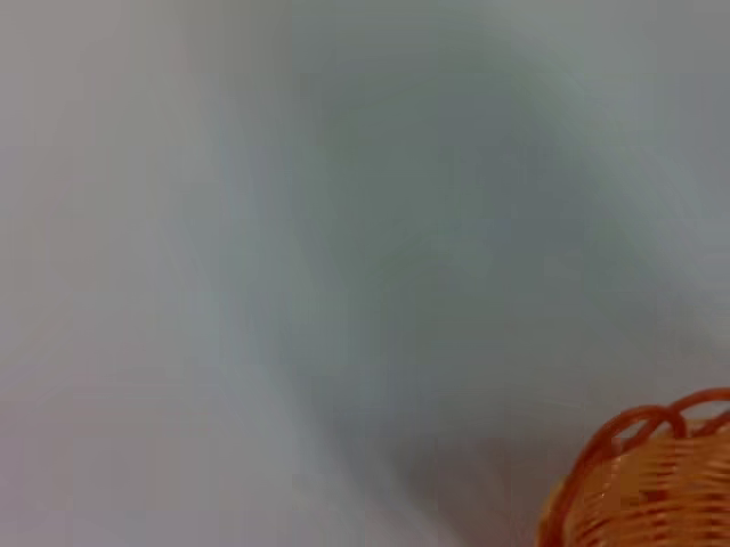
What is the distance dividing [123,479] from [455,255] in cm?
15.0

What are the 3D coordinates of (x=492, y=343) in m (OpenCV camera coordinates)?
(0.054, 0.027, 0.277)

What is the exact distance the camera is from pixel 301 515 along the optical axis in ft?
0.80

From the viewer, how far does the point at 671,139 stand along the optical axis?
1.057 ft

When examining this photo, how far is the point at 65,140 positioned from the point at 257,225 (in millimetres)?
80

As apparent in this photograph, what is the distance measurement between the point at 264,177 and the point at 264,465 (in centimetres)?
11.1

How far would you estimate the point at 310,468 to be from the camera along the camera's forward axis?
248 mm

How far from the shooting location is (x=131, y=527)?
0.23 m

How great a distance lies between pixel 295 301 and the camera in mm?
264

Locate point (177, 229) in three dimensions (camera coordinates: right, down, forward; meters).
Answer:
(-0.069, -0.018, 0.265)

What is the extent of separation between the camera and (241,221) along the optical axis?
26.9 centimetres

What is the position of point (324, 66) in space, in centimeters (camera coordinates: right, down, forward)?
(-1.4, -9.0, 29.8)

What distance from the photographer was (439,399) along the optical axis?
10.43 inches

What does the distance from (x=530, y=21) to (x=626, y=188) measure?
3.60 inches

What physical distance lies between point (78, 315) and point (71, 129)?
0.244 feet

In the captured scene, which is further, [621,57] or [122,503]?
[621,57]

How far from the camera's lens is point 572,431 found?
27.1 centimetres

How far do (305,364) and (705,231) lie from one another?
0.18 metres

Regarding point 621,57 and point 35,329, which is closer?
point 35,329

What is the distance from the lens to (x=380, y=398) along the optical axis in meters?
0.26
